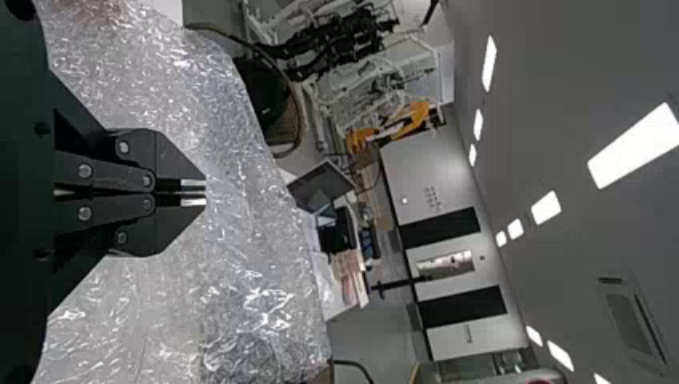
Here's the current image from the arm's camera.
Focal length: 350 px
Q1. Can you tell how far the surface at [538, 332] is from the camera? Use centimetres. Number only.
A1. 734.7

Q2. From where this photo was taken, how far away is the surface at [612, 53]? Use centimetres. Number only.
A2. 247.6

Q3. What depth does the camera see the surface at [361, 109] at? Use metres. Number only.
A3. 5.352

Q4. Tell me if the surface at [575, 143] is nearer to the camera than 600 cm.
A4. yes

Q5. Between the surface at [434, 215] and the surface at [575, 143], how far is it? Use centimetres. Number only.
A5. 675.4

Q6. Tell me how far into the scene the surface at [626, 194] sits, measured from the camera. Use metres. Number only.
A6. 2.790

